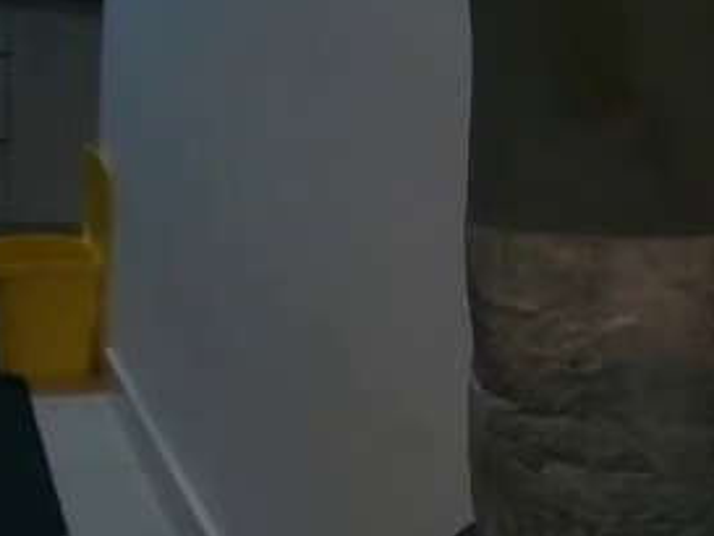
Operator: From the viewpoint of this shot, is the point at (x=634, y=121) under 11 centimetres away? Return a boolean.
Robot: True
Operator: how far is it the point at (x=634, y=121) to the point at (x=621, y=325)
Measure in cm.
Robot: Around 1.3 centimetres
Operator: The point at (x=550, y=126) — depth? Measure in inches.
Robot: Around 2.6 inches
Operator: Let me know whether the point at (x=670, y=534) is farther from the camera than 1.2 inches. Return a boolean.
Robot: True
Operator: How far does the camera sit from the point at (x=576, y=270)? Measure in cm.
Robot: Around 6.6 centimetres
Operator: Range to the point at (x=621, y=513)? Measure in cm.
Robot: Around 6.7 centimetres
